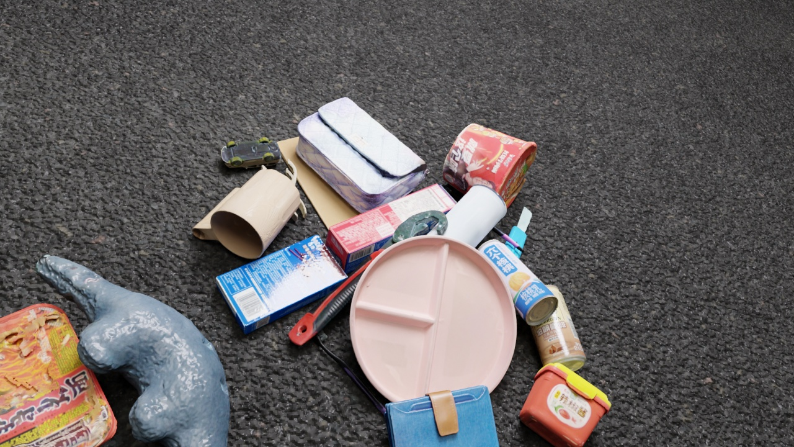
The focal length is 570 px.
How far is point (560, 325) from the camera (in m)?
0.776
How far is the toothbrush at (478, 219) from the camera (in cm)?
92.5
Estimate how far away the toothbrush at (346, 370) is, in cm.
72.4
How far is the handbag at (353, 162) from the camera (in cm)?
91.1
